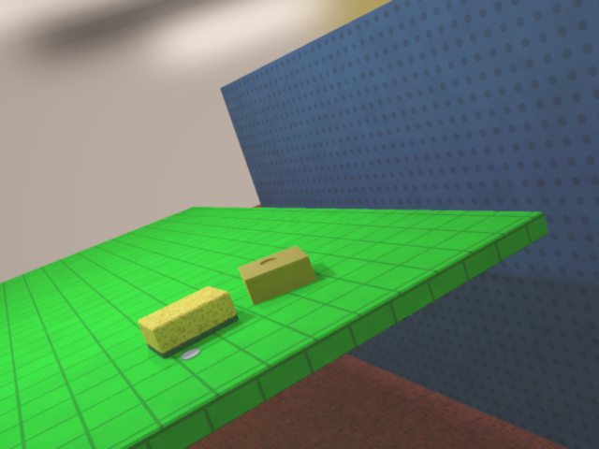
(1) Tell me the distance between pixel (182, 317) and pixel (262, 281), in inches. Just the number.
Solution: 4.5
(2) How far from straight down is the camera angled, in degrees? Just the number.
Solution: 78
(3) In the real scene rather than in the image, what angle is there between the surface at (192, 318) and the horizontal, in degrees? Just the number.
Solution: 90
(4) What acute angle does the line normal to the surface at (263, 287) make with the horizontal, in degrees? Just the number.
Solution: 0
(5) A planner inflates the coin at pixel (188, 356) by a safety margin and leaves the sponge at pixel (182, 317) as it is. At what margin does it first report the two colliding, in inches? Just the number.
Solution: 0.6
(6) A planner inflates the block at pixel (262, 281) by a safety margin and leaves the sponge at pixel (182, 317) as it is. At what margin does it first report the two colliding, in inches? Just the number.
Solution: 1.2
